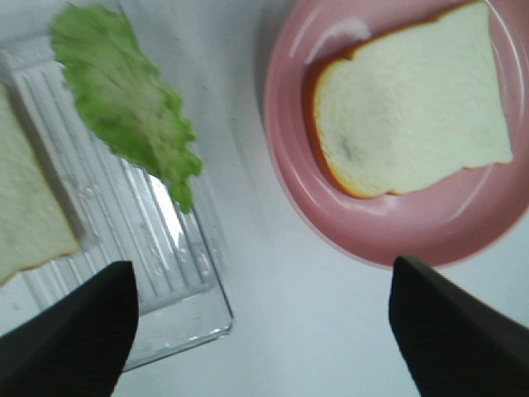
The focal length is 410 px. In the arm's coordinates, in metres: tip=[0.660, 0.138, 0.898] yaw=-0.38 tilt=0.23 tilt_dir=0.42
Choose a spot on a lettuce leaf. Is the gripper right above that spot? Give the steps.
Lettuce leaf: pixel (103, 59)
Going straight down, the gripper lands at: (220, 177)
Error right in the picture ≈ -0.063 m
Error up in the picture ≈ 0.072 m
Picture right, in the arm's axes = (cos(yaw), sin(yaw)) = (cos(-0.38), sin(-0.38)) = (0.929, -0.371)
Picture up, in the arm's axes = (-sin(yaw), cos(yaw)) = (0.371, 0.929)
Move = error right · picture right + error up · picture up = -0.063 · (0.929, -0.371) + 0.072 · (0.371, 0.929) = (-0.032, 0.090) m
New position = tip + move = (0.660, 0.138) + (-0.032, 0.090) = (0.628, 0.228) m
Distance to move = √((-0.032)² + 0.090²) = 0.096 m
Lined up (within 0.02 m)? 0.096 ≥ 0.02, so no
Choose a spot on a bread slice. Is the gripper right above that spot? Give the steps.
Bread slice: pixel (405, 112)
Going straight down, the gripper lands at: (220, 177)
Error right in the picture ≈ 0.115 m
Error up in the picture ≈ 0.048 m
Picture right, in the arm's axes = (cos(yaw), sin(yaw)) = (cos(-0.38), sin(-0.38)) = (0.929, -0.371)
Picture up, in the arm's axes = (-sin(yaw), cos(yaw)) = (0.371, 0.929)
Move = error right · picture right + error up · picture up = 0.115 · (0.929, -0.371) + 0.048 · (0.371, 0.929) = (0.125, 0.002) m
New position = tip + move = (0.660, 0.138) + (0.125, 0.002) = (0.785, 0.140) m
Distance to move = √(0.125² + 0.002²) = 0.125 m
Lined up (within 0.02 m)? 0.125 ≥ 0.02, so no
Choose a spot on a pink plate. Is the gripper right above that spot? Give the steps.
Pink plate: pixel (441, 223)
Going straight down, the gripper lands at: (220, 177)
Error right in the picture ≈ 0.162 m
Error up in the picture ≈ -0.033 m
Picture right, in the arm's axes = (cos(yaw), sin(yaw)) = (cos(-0.38), sin(-0.38)) = (0.929, -0.371)
Picture up, in the arm's axes = (-sin(yaw), cos(yaw)) = (0.371, 0.929)
Move = error right · picture right + error up · picture up = 0.162 · (0.929, -0.371) + (-0.033) · (0.371, 0.929) = (0.138, -0.091) m
New position = tip + move = (0.660, 0.138) + (0.138, -0.091) = (0.798, 0.047) m
Distance to move = √(0.138² + (-0.091)²) = 0.165 m
Lined up (within 0.02 m)? 0.165 ≥ 0.02, so no
